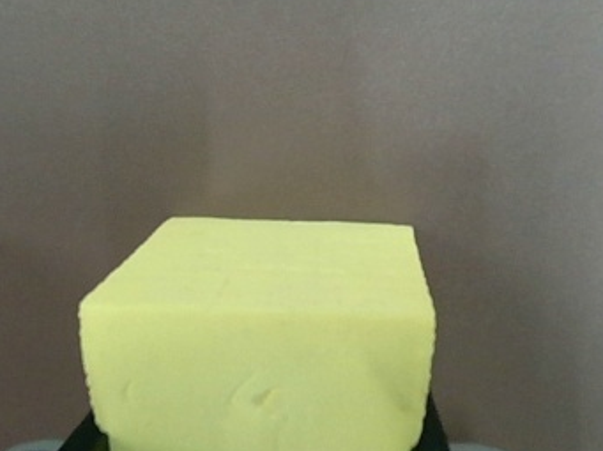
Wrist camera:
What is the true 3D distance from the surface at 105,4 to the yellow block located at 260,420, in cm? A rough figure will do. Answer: 11 centimeters.
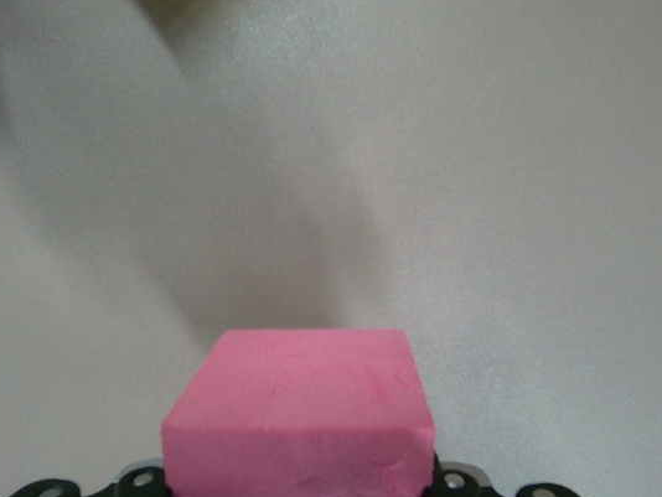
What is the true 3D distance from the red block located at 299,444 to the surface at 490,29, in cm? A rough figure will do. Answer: 19 centimeters.
